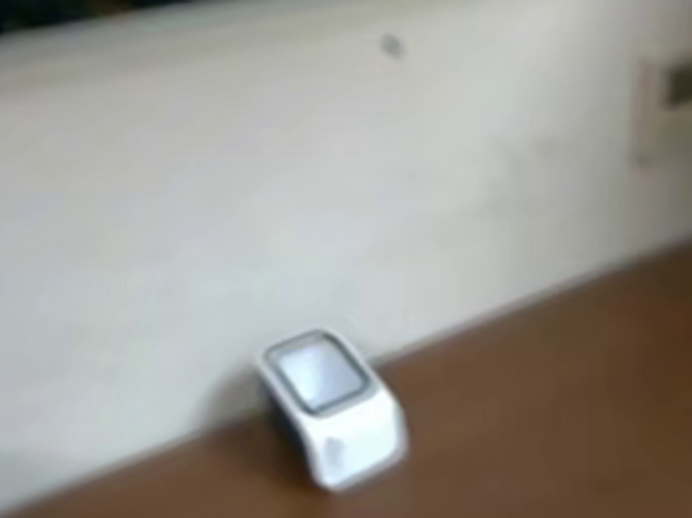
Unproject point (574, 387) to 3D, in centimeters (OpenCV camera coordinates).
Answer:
(22.6, 12.8, 80.9)

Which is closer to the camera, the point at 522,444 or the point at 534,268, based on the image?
the point at 522,444

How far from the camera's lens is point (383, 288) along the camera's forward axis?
84.9 cm

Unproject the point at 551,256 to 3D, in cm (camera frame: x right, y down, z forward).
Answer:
(24.5, -0.3, 97.0)

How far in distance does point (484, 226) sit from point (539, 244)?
0.093 meters

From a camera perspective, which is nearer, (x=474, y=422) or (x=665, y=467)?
(x=665, y=467)

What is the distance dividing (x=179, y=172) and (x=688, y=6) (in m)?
0.643

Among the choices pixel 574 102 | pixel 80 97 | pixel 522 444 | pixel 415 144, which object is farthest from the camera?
pixel 574 102

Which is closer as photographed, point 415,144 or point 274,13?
point 274,13

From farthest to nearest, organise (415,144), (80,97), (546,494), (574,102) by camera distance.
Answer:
(574,102) > (415,144) > (546,494) > (80,97)

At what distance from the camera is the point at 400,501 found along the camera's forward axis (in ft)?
2.238

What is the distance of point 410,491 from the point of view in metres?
0.690

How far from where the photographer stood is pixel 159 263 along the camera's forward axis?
705 mm

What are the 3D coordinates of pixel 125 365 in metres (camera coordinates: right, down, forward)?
(-0.199, 0.096, 0.721)

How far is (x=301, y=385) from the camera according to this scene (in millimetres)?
713

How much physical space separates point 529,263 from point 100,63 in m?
0.548

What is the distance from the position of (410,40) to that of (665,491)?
455 mm

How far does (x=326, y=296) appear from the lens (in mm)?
812

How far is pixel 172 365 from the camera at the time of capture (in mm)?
747

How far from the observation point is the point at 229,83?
2.238 ft

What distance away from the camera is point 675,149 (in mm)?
1022

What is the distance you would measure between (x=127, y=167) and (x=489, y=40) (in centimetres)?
38.6

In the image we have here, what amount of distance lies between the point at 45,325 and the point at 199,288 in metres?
0.138
